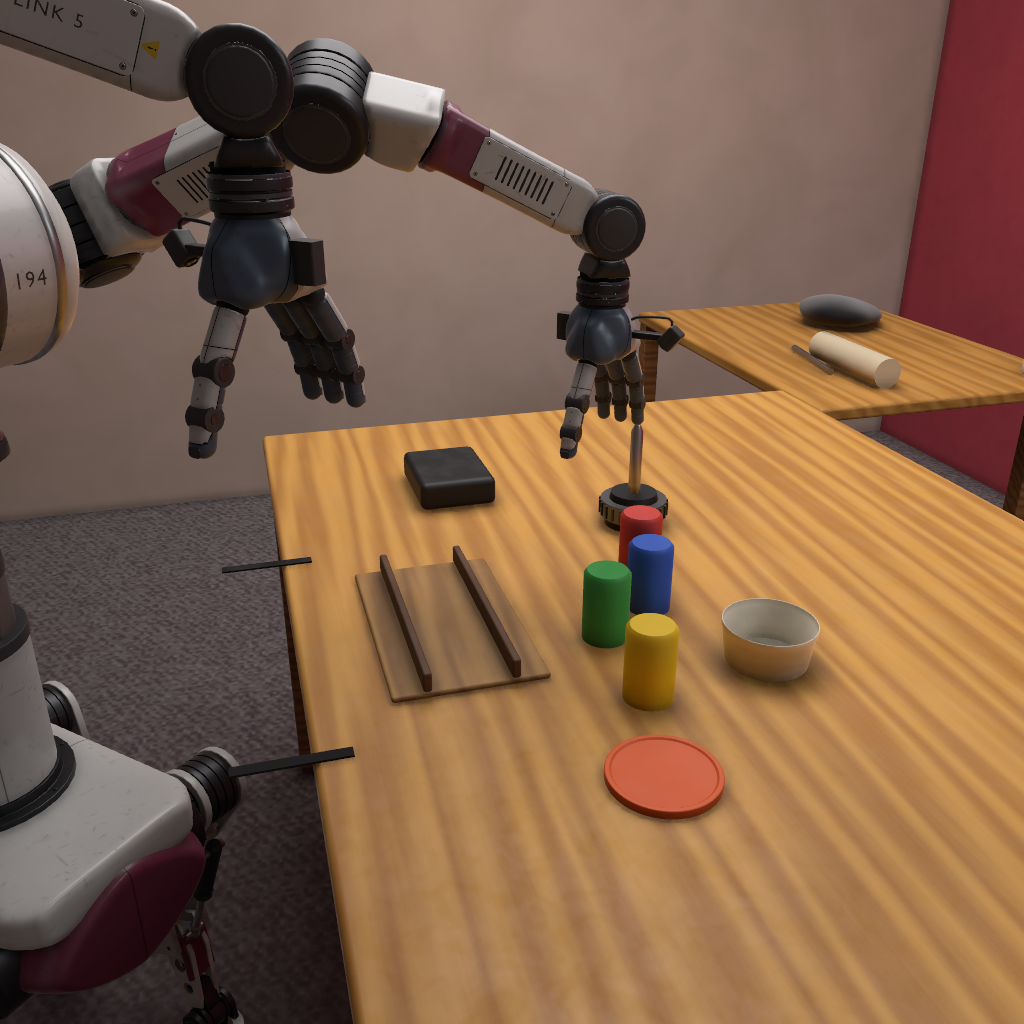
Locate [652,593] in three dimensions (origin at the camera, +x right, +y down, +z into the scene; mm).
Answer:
(173, 101, 1199)

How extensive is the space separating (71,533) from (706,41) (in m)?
2.67

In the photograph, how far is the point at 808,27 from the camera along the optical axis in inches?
132.24

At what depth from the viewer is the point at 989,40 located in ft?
10.85

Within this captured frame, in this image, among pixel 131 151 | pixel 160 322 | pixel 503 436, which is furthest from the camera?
pixel 160 322

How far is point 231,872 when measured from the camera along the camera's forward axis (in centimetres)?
181.4

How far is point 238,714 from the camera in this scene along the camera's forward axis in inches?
89.22

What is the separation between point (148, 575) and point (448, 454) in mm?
1645

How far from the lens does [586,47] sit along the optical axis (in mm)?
3181

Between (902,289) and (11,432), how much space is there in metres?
3.32

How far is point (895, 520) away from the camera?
4.856 feet

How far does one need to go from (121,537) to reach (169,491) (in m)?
0.29

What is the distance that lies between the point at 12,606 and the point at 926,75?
3.62m

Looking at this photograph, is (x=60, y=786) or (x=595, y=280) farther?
(x=60, y=786)

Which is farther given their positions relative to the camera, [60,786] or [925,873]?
[60,786]

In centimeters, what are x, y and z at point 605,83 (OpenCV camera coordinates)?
(31.2, -142.9, 324.3)

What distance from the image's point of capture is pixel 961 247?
11.619 ft

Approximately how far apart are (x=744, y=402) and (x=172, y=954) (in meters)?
1.44

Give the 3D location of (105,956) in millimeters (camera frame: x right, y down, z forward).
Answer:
(-457, 500, 1094)

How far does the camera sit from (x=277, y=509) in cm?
151.6

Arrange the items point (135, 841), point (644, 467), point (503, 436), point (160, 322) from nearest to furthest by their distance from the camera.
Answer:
point (135, 841) < point (644, 467) < point (503, 436) < point (160, 322)

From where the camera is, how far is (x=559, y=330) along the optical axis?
113.3cm

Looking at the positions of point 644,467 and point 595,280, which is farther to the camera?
point 644,467
